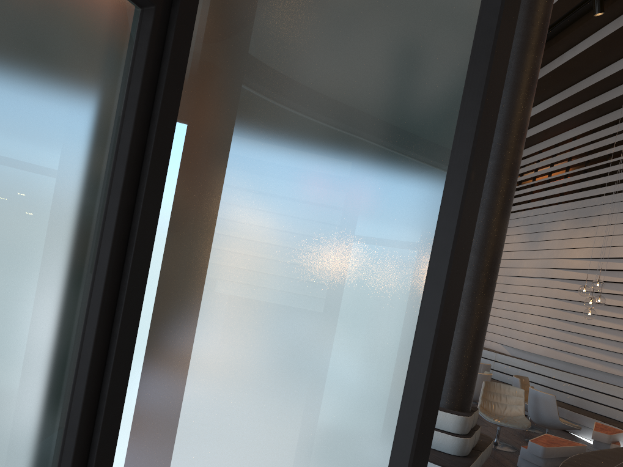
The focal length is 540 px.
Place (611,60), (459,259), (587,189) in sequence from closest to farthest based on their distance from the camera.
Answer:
(459,259), (611,60), (587,189)

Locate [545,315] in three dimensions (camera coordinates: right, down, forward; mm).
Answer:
(4335, 1527, 9951)

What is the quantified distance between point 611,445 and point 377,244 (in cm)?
810

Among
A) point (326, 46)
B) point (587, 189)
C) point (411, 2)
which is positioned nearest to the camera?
point (411, 2)

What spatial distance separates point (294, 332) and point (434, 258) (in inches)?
9.2

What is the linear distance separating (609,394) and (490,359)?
2.61 m

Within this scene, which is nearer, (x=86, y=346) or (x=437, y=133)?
(x=437, y=133)

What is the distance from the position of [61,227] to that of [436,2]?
55 cm

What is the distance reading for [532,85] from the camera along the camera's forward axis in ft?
17.2

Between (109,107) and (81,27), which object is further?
(109,107)

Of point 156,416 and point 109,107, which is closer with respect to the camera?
point 109,107

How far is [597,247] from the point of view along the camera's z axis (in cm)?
893

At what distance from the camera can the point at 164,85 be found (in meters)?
0.80

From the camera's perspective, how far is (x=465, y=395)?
497 cm

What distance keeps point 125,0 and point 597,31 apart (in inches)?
352

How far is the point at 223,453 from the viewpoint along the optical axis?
759mm

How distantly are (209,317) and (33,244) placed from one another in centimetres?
26

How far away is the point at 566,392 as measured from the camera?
9.22 meters

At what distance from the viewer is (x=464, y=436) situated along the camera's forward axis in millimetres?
4739

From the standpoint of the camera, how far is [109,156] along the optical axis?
2.50 feet

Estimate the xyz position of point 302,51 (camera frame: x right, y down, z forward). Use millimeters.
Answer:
(-12, -259, 805)

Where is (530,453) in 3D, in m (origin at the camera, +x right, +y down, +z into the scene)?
(2.42, 2.41, 5.74)

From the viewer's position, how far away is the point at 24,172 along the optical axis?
2.11 feet
